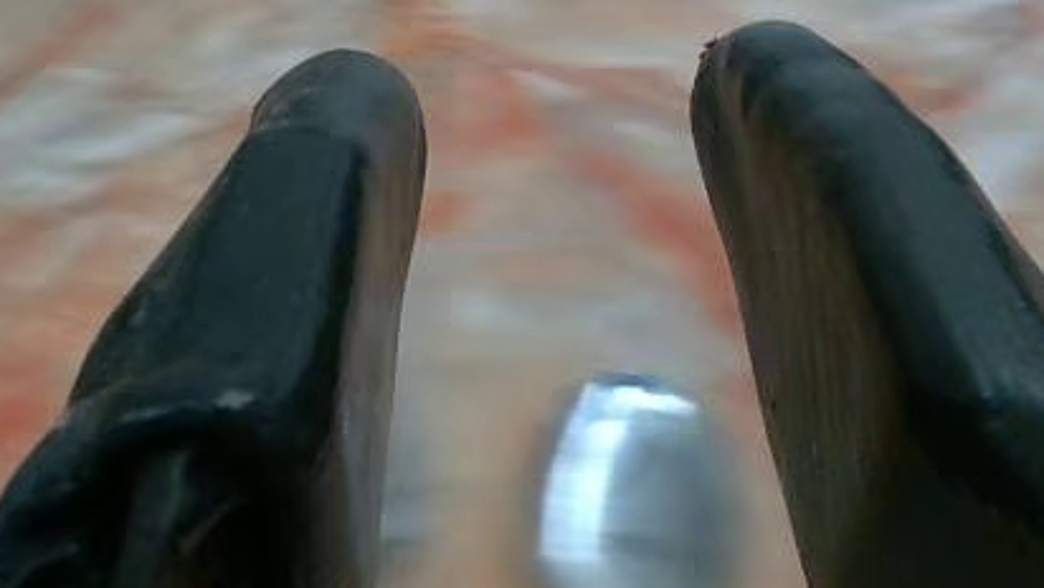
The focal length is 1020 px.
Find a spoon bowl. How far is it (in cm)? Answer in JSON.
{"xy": [629, 518], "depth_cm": 18.6}
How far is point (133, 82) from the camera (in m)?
0.376
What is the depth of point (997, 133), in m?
0.283
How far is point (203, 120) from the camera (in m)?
0.344
